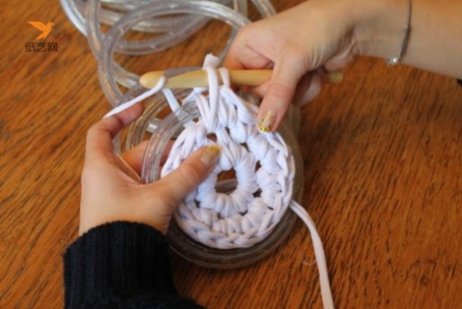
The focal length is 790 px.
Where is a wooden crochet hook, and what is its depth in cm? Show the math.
Pixel: (233, 75)
Edge pixels: (139, 80), (343, 75)
Apparent size = √((343 − 139)² + (80 − 75)²) = 204 px
Real size ≈ 15.0 cm
Distance = focal length × real size ÷ apparent size = 790 × 15.0 ÷ 204 = 58.1 cm
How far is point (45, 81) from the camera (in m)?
0.704
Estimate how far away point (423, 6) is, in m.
0.638
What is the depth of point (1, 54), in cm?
72.1
